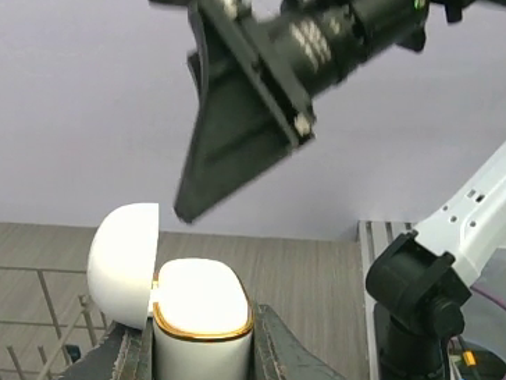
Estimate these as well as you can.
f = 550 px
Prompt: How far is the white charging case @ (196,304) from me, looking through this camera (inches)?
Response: Estimated at 4.7 inches.

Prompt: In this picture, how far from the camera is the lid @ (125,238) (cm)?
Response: The depth is 11.8 centimetres.

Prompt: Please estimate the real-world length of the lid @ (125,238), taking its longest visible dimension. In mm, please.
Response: It comes to about 26 millimetres.

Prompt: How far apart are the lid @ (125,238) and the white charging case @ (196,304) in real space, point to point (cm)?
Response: 2.1 centimetres or so.

